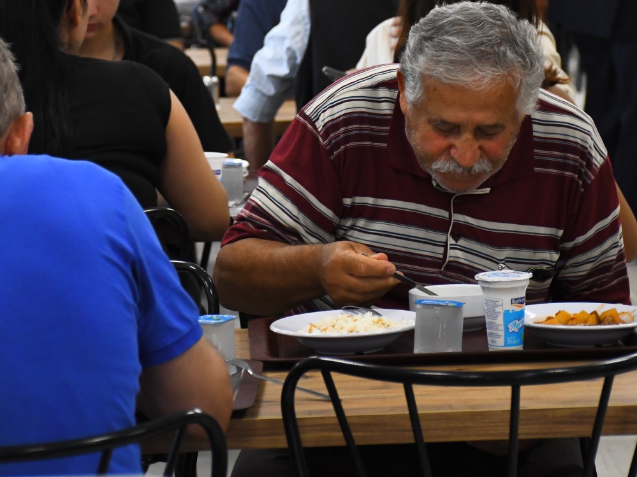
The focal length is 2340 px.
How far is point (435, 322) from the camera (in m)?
3.70
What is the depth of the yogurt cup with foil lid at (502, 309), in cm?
369.5
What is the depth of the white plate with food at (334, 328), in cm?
379.5
